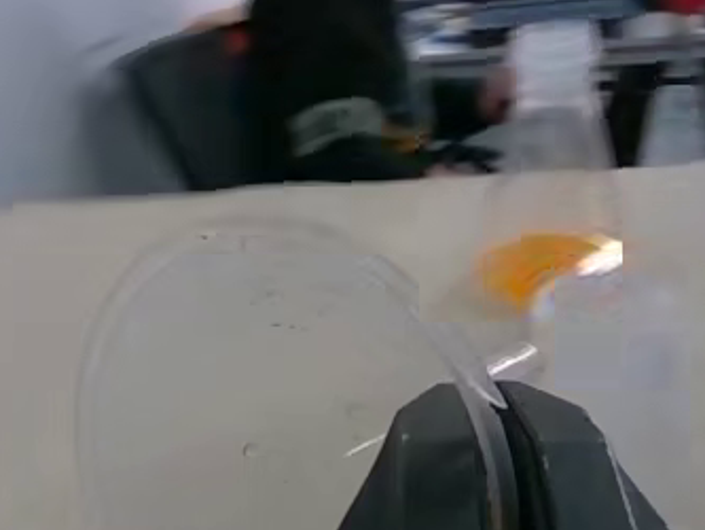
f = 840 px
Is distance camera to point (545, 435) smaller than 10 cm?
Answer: yep
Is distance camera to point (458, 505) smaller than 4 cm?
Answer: nope
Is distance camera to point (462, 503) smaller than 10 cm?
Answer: yep
